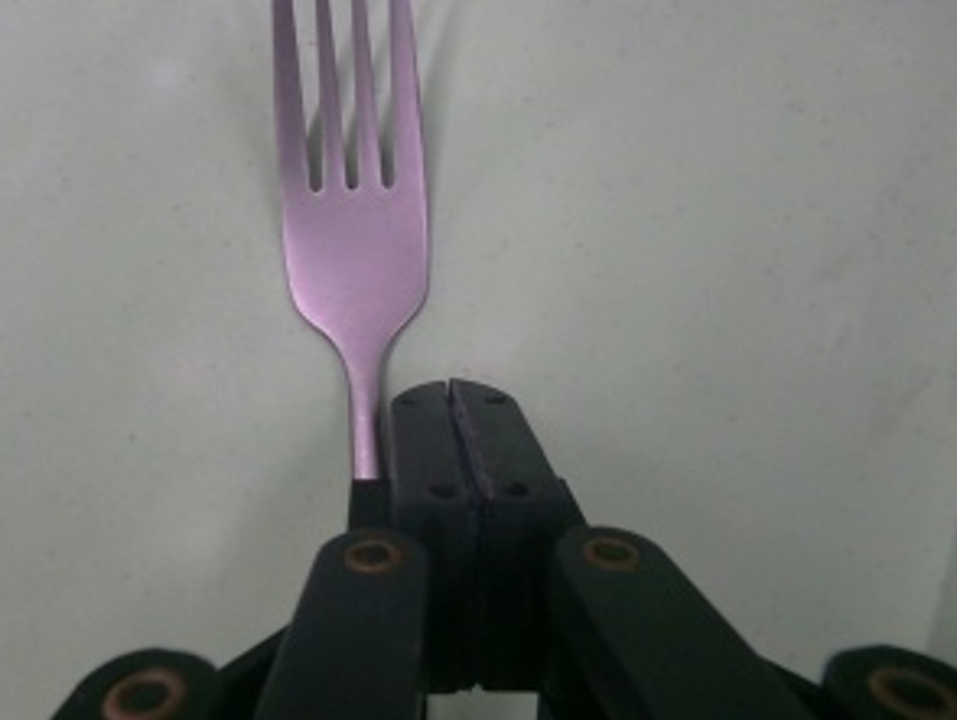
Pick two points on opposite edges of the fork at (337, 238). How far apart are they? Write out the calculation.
Real size: about 2.4 cm
Edges: (283, 242), (426, 233)
Apparent size = sqrt((426 - 283)^2 + (242 - 233)^2) = 143 px
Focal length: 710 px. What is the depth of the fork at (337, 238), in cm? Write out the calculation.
Distance = focal length * real size / apparent size = 710 * 2.4 / 143 = 11.9 cm
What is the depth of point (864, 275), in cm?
11.9
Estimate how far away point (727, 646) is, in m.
0.057
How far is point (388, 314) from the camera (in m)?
0.116
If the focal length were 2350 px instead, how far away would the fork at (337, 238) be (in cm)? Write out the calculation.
Distance = focal length * real size / apparent size = 2350 * 2.4 / 143 = 39.4 cm
